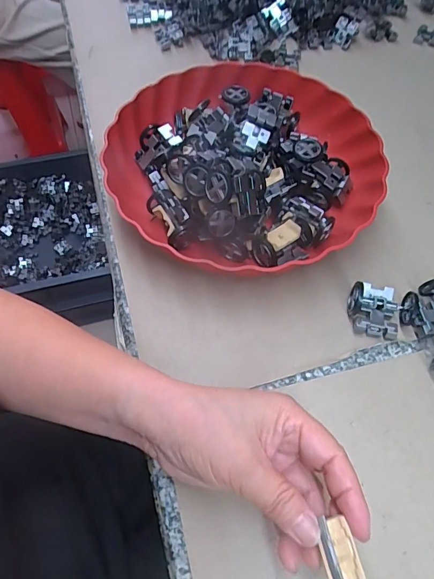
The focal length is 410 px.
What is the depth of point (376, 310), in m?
0.325
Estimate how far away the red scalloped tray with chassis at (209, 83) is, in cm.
38.8
